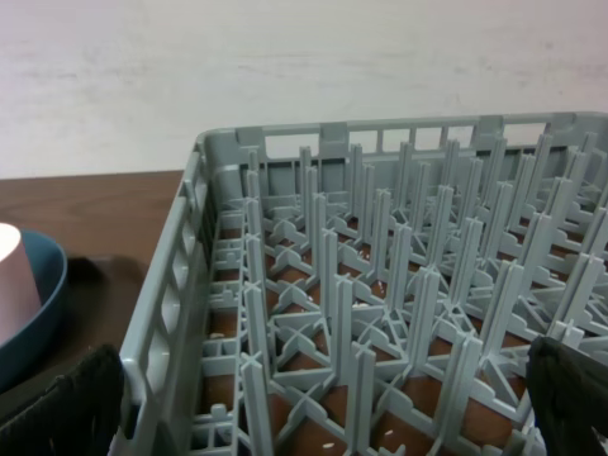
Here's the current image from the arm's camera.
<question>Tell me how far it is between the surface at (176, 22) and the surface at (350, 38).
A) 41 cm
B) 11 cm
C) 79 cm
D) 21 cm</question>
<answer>D)</answer>
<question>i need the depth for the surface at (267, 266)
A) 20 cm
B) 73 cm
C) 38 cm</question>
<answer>C)</answer>
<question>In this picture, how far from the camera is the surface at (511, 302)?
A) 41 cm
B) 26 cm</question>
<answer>B)</answer>
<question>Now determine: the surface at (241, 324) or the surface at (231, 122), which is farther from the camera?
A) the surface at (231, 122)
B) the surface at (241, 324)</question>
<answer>A)</answer>
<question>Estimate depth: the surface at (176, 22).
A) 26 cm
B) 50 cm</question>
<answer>B)</answer>
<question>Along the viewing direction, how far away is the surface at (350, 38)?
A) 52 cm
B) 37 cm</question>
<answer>A)</answer>
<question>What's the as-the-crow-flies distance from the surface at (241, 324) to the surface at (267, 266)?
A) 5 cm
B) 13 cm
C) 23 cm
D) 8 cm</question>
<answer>D)</answer>
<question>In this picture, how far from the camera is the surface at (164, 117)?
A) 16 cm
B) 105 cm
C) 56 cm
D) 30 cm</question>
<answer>C)</answer>
